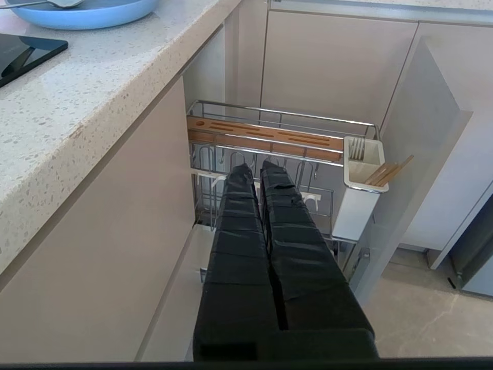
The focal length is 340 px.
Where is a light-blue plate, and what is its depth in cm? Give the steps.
Position in the image: (114, 16)
Edge pixels: (16, 14), (147, 14)
Size in pixels = 147 - 16 = 131 px
Real size ≈ 14.6 cm
Depth = focal length · real size / size in pixels = 340 · 14.6 / 131 = 37.9 cm
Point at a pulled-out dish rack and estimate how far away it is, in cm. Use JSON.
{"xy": [239, 134], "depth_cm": 72.1}
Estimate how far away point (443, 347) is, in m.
0.925
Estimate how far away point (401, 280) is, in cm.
106.7
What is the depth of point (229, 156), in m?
0.753
